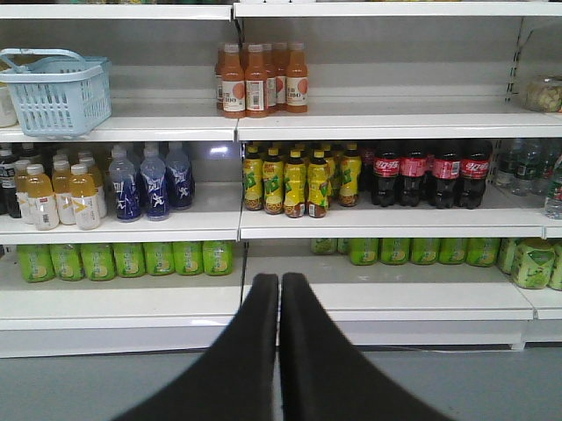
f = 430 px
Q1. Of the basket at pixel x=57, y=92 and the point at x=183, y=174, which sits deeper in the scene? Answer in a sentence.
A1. It's the point at x=183, y=174.

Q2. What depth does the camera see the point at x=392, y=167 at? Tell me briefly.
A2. Maybe 116.2 centimetres.

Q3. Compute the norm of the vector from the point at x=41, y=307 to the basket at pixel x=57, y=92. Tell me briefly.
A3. 69.5 centimetres

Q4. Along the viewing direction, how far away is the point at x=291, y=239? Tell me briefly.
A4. Approximately 145.2 centimetres.

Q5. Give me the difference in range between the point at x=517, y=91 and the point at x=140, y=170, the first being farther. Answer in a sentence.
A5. Depth difference is 32.6 centimetres.

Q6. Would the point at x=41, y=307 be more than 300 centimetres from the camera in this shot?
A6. No.

